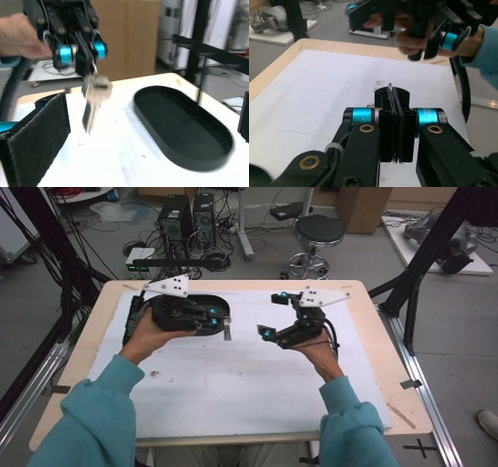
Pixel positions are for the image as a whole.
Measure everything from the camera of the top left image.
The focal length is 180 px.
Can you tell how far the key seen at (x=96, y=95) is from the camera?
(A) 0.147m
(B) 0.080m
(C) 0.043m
A

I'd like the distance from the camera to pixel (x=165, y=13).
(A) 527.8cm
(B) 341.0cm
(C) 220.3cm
C

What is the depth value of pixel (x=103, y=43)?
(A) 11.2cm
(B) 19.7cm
B

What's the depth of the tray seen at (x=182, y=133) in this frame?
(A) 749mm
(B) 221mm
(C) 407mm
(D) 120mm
C

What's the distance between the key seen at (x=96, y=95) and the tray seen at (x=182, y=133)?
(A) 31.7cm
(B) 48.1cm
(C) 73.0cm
A

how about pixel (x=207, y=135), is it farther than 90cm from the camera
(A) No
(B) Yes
A

